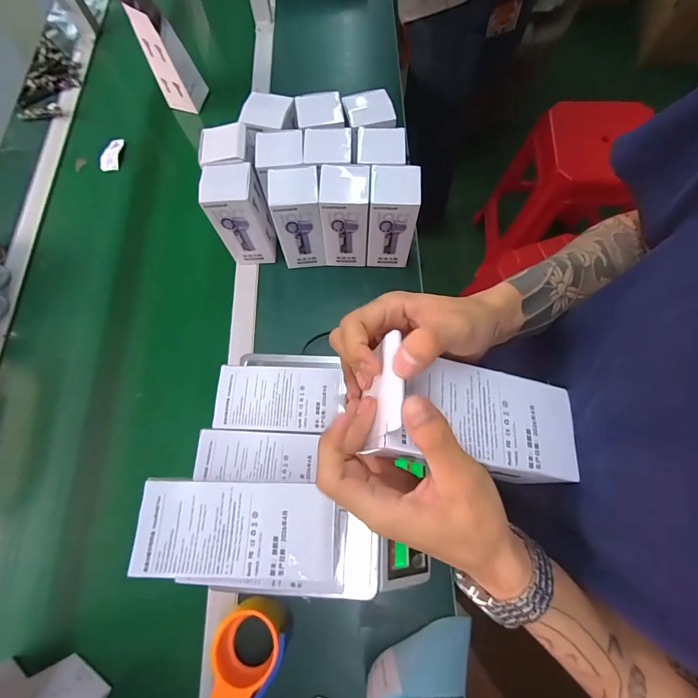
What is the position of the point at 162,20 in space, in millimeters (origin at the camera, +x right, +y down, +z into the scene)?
(-340, -598, 650)

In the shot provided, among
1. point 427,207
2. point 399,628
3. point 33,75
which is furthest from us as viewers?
point 427,207

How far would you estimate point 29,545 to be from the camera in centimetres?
55.4

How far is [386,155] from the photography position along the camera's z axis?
52.9cm

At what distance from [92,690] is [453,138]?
1645 millimetres

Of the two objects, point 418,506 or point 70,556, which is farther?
point 70,556

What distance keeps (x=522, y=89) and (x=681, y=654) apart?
1.591 meters

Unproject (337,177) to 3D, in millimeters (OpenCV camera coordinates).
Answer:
(-18, -258, 538)

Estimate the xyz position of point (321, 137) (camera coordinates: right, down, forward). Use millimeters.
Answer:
(-42, -329, 555)

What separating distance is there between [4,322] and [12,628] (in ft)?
1.598

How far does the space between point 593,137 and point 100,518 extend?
151.1 cm

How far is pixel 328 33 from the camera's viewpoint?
0.948 meters

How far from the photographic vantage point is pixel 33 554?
0.549 metres

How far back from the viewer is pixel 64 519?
0.574 m

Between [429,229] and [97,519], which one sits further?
[429,229]

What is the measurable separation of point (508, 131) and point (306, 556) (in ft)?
5.282

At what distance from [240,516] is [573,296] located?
1.110 feet

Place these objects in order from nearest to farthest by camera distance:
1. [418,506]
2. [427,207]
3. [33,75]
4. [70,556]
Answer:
[418,506] → [70,556] → [33,75] → [427,207]

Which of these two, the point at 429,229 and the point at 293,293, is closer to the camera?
the point at 293,293

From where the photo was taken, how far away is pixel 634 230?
32.2cm

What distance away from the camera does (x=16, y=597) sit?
20.41 inches

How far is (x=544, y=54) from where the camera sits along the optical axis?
4.016 ft

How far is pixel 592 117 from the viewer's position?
1015 millimetres
